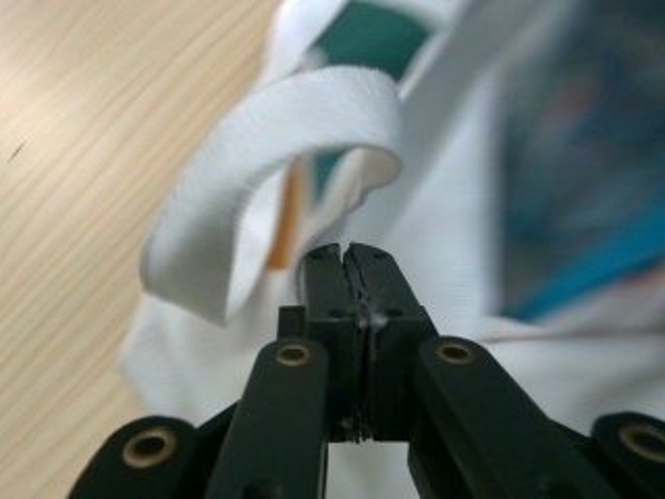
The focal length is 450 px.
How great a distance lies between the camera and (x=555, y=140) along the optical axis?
0.20m

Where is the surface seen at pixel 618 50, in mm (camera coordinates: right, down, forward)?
(126, -88, 204)

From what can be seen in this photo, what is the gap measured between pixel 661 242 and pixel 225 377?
0.586 feet

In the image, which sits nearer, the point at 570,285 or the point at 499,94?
the point at 570,285

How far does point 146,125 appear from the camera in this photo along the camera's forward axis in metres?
0.23

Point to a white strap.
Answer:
(271, 127)

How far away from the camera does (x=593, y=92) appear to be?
0.662 feet

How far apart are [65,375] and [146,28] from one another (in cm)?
19.5

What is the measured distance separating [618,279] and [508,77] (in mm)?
97

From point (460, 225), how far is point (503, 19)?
3.78 inches

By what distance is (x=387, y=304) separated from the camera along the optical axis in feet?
0.28

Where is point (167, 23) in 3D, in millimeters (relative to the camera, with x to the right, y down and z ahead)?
(-95, -130, 254)

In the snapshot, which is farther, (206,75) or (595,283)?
(206,75)

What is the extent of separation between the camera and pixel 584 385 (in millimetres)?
169

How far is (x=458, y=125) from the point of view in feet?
0.65

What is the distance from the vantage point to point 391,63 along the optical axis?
196mm

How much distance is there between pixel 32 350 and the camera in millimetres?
186
